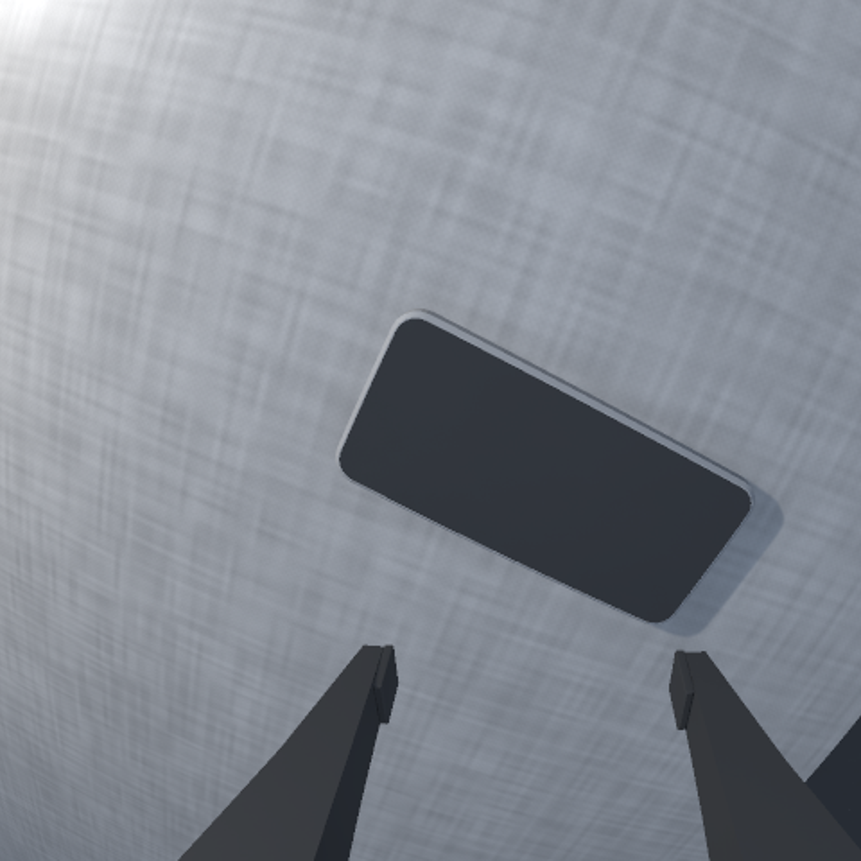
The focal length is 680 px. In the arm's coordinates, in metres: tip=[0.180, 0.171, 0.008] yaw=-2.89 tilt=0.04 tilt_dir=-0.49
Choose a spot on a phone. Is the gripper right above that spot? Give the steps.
Phone: at (539, 470)
Spot straight below the gripper: (544, 508)
Error right in the picture ≈ -0.002 m
Error up in the picture ≈ 0.015 m
Picture right, in the arm's axes = (cos(yaw), sin(yaw)) = (cos(-2.89), sin(-2.89)) = (-0.969, -0.249)
Picture up, in the arm's axes = (-sin(yaw), cos(yaw)) = (0.249, -0.969)
Move = error right * picture right + error up * picture up = -0.002 * (-0.969, -0.249) + 0.015 * (0.249, -0.969) = (0.006, -0.014) m
Goal = tip + move = (0.180, 0.171) + (0.006, -0.014) = (0.186, 0.157) m
Distance to move = sqrt(0.006^2 + (-0.014)^2) = 0.015 m
Lined up (within 0.02 m)? 0.015 < 0.02, so yes
